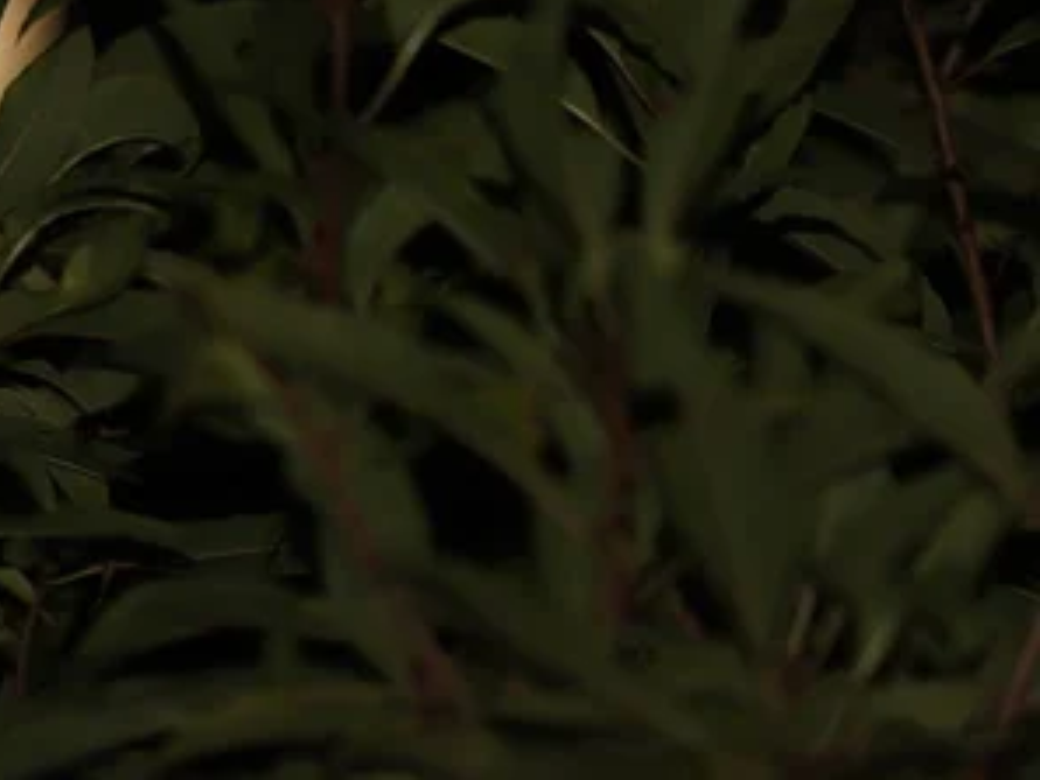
Guess how far the green leaf at column 372, row 372 is from the lens.
A: 1.2 m
B: 2.0 m
A

Range to the surface at column 982, row 176?
A: 2.6 m
B: 1.6 m
B

Measure how far the surface at column 537, row 355 and the surface at column 859, row 568 are from each other.
A: 0.2 m
B: 0.1 m
B

Depth to the twig at column 341, row 64, please.
A: 0.6 m
B: 0.3 m
C: 1.3 m
C

What is the direct line distance between the surface at column 982, row 176 and the surface at column 604, row 410?
A: 0.8 m
B: 0.2 m
C: 0.4 m
C

